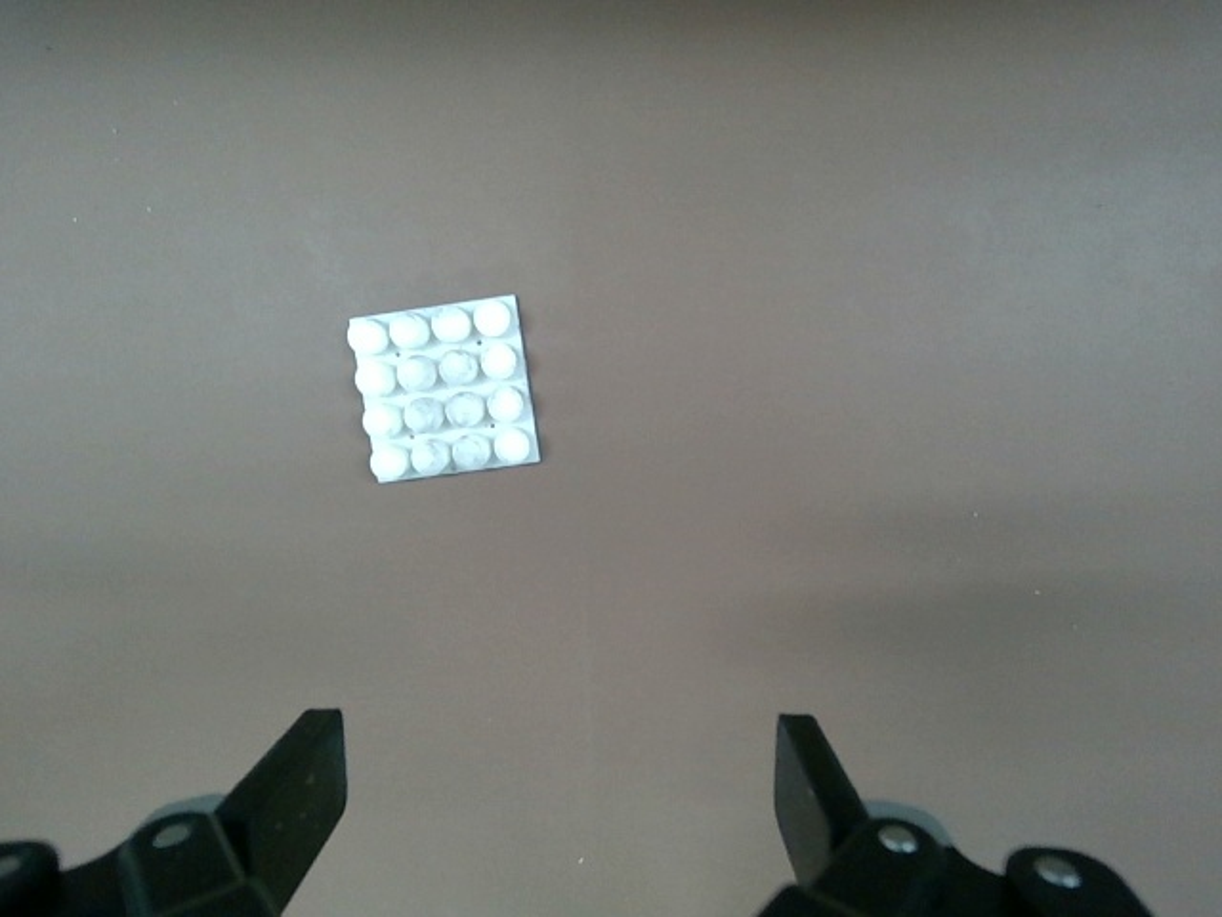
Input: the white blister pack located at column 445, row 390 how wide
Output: Around 5.0 inches, I'd say.
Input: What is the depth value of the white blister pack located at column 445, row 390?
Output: I'd say 22.3 inches.
